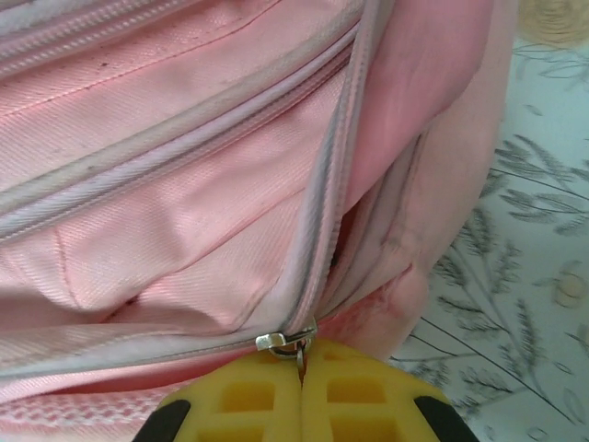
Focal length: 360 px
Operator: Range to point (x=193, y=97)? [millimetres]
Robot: 136 millimetres.
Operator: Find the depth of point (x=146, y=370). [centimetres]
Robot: 10 centimetres.
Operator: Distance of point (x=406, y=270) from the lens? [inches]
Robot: 4 inches.
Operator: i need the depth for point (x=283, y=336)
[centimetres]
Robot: 8 centimetres.
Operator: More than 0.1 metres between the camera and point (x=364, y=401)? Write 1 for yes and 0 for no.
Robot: 0
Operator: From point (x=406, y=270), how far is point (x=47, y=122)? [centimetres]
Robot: 14 centimetres.
